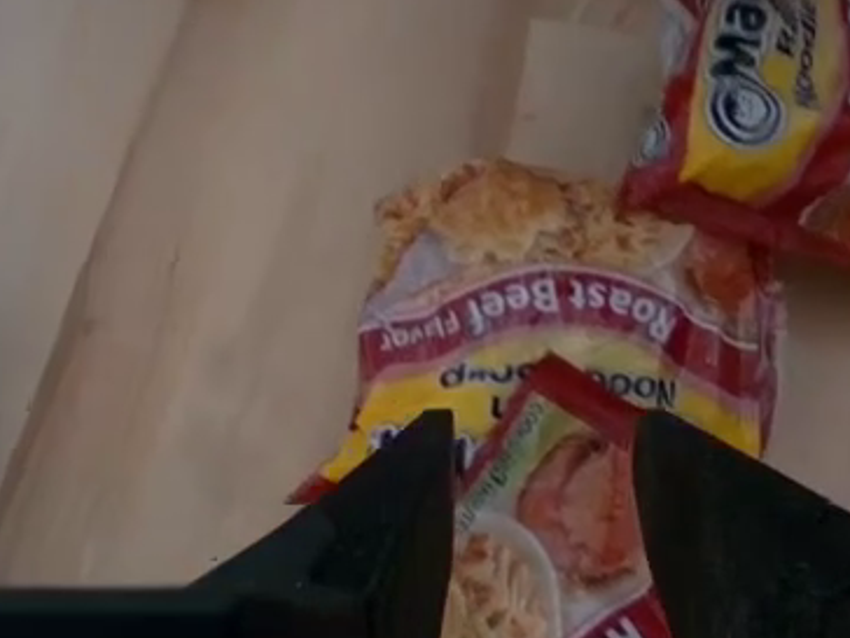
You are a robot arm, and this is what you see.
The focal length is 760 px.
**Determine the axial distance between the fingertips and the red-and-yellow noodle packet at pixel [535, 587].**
Close to 2.2 inches.

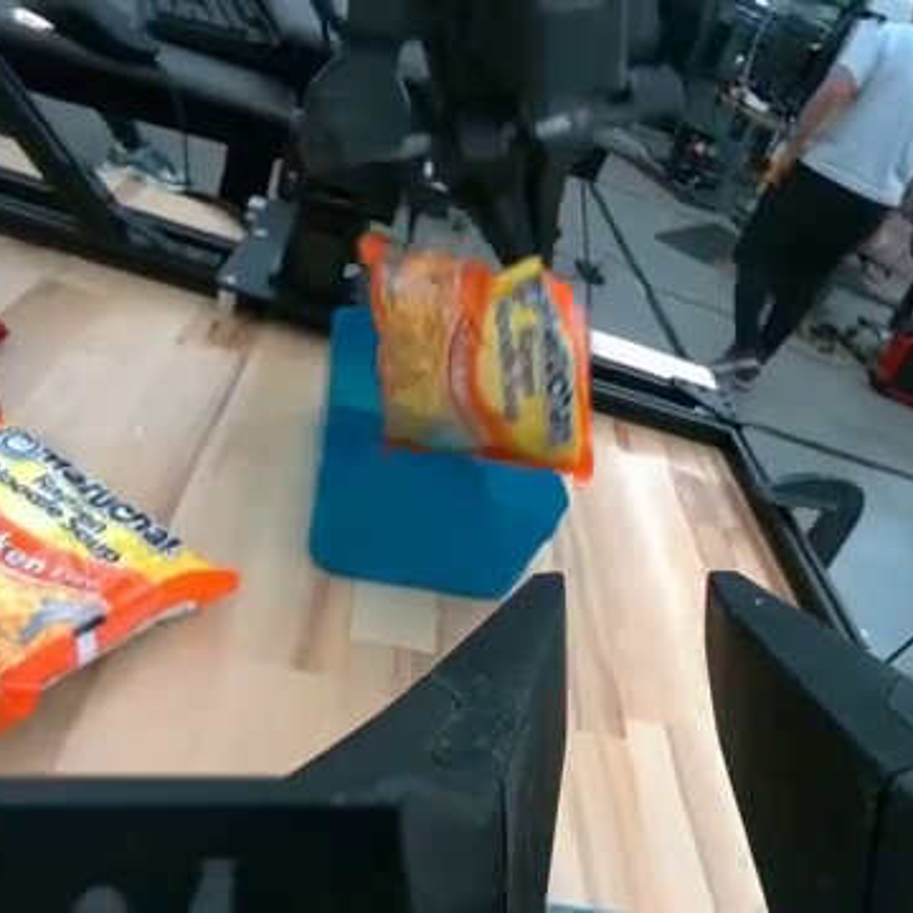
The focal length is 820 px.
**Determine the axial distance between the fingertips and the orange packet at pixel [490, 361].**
Close to 9.6 inches.

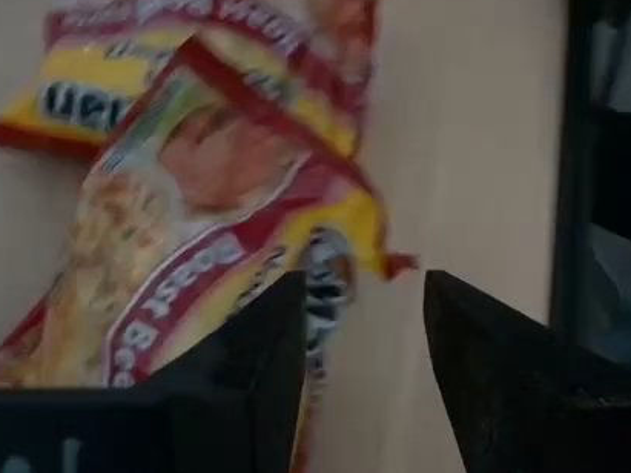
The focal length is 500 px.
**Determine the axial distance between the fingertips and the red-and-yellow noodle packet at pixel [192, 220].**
Close to 1.9 inches.

